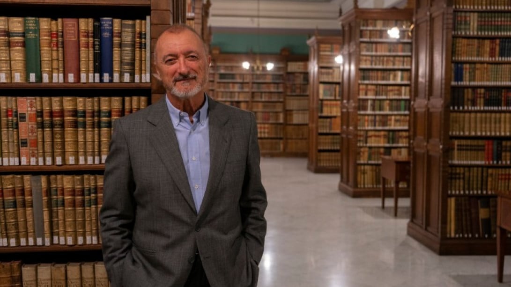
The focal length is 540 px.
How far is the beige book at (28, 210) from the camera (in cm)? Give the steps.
Endpoints: (27, 175), (32, 245)
True size ≈ 35.2 cm
Size in the image = √((32 - 27)² + (245 - 175)²) = 70 px
Depth = focal length · true size / size in the image = 540 · 35.2 / 70 = 271.5 cm
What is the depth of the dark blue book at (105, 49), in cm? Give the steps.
Endpoints: (106, 17), (106, 82)
True size ≈ 32.1 cm
Size in the image = 82 - 17 = 65 px
Depth = focal length · true size / size in the image = 540 · 32.1 / 65 = 266.7 cm
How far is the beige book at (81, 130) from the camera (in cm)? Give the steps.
Endpoints: (81, 97), (81, 164)
True size ≈ 33.4 cm
Size in the image = 164 - 97 = 67 px
Depth = focal length · true size / size in the image = 540 · 33.4 / 67 = 269.2 cm
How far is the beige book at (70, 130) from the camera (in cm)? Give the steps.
Endpoints: (69, 96), (70, 164)
True size ≈ 33.6 cm
Size in the image = √((70 - 69)² + (164 - 96)²) = 68 px
Depth = focal length · true size / size in the image = 540 · 33.6 / 68 = 266.8 cm
